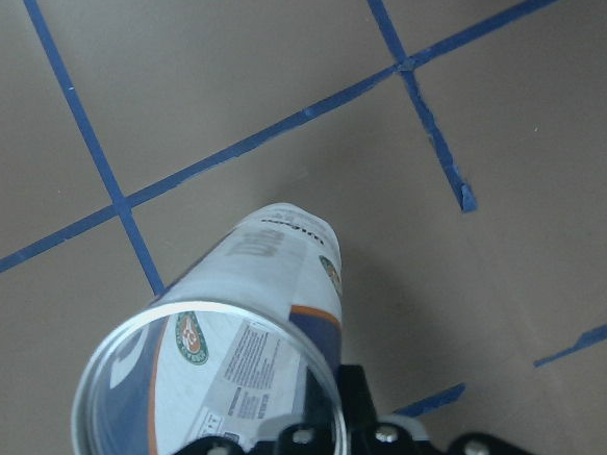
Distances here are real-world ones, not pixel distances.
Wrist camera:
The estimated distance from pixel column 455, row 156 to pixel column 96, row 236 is 287 mm.
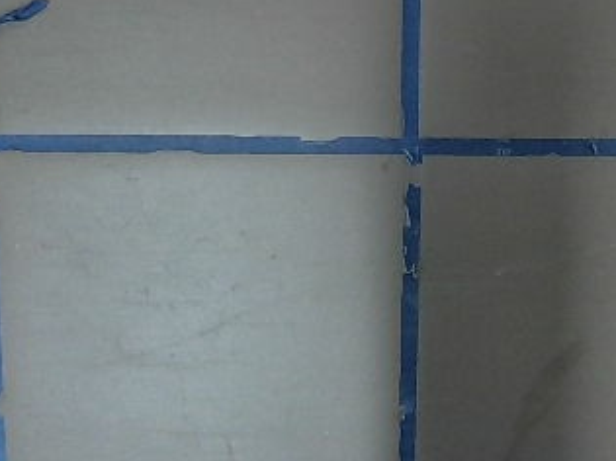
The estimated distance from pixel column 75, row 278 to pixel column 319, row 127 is 164 mm.
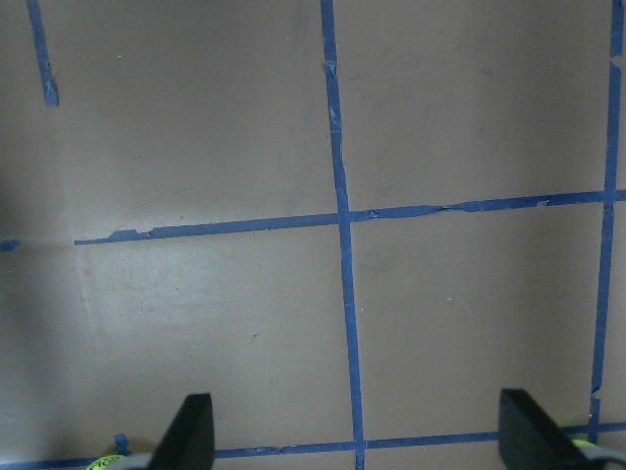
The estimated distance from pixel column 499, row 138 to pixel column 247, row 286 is 262 mm.
